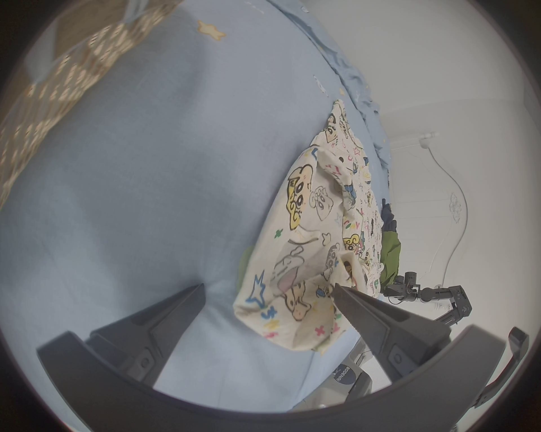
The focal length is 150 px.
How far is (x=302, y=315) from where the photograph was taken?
98 mm

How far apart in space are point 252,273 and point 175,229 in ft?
0.174

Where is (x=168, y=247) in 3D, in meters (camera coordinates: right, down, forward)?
(-0.052, 0.016, 0.065)

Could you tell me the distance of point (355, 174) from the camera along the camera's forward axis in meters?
0.272

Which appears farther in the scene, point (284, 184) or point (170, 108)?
point (284, 184)

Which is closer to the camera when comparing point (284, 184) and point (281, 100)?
point (284, 184)

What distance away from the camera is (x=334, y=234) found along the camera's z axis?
0.582 feet

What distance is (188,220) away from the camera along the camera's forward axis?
0.073 metres

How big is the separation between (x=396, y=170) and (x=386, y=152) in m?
0.493

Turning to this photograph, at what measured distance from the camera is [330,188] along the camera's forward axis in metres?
0.168

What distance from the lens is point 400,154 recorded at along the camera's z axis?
3.288 feet

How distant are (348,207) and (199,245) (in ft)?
0.615

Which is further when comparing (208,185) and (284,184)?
(284,184)

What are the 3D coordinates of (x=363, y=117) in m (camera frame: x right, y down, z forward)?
(0.405, -0.433, 0.493)

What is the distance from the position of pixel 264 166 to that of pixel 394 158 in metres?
1.563

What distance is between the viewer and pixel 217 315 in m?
0.080

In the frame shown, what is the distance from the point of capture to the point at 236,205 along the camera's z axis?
0.305ft

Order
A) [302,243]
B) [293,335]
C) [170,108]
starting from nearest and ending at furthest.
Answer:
1. [170,108]
2. [293,335]
3. [302,243]

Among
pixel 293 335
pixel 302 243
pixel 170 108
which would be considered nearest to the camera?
pixel 170 108

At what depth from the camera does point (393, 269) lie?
0.531 m

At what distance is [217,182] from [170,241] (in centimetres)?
4.3

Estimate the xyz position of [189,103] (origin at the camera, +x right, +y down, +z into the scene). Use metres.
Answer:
(-0.051, -0.071, 0.070)

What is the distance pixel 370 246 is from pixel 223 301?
0.435 m
